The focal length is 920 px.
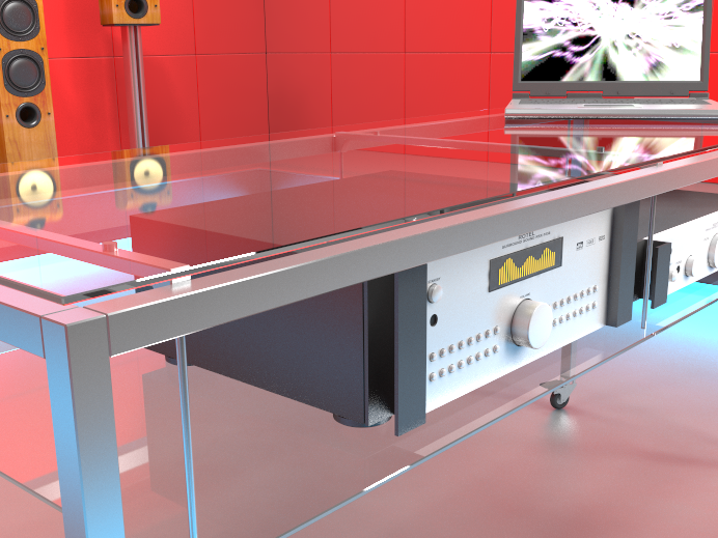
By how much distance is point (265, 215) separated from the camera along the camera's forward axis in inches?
27.3

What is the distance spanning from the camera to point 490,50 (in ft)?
13.9

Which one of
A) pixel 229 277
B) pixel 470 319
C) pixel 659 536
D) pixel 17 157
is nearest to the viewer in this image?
pixel 229 277

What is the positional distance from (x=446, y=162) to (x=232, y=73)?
4.24m

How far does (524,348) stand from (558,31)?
0.92 meters

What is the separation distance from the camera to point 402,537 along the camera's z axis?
155 centimetres

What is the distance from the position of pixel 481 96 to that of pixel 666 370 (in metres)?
2.25

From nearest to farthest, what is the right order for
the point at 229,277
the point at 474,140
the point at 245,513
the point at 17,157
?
the point at 229,277, the point at 245,513, the point at 474,140, the point at 17,157

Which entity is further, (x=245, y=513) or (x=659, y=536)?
(x=659, y=536)

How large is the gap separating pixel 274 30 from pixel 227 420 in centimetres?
453

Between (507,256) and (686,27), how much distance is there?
963mm

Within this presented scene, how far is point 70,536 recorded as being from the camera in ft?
1.71

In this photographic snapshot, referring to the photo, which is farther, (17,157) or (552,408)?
(17,157)

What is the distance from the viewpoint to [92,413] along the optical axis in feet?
1.63

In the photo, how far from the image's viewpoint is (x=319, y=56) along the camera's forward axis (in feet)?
16.2

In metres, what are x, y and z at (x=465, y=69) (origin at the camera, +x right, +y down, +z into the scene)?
(0.50, -0.93, 4.33)

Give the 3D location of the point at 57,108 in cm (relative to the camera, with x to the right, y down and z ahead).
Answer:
(-140, -75, 429)

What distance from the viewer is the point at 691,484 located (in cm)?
173

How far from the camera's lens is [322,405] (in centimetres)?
82

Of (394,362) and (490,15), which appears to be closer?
(394,362)

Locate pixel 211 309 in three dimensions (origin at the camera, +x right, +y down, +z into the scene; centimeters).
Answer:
(-9, 2, 55)

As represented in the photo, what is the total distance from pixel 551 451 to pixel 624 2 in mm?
878

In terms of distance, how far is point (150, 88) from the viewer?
4657 millimetres
